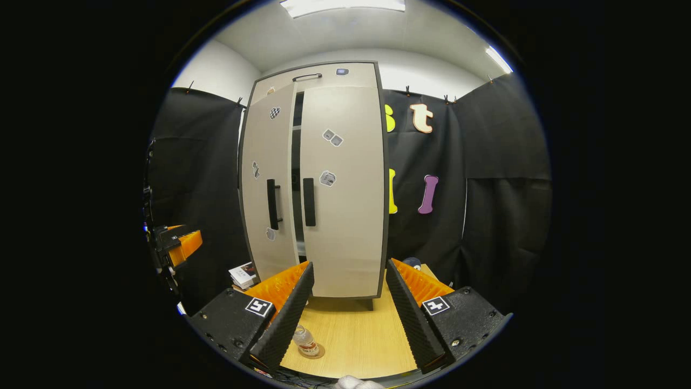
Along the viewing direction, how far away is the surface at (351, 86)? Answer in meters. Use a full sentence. The surface at (351, 86) has a depth from the camera of 0.388 m.
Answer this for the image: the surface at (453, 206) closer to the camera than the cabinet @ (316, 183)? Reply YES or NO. NO.
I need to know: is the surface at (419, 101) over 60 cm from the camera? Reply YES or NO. YES.
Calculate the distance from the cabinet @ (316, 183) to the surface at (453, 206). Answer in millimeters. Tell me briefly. Straight-line distance, the cabinet @ (316, 183) to the surface at (453, 206): 1039 mm.
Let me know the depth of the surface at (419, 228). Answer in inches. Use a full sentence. The surface at (419, 228) sits 41.7 in from the camera.
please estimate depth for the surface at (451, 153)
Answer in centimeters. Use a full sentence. The camera sees the surface at (451, 153) at a depth of 91.7 cm.
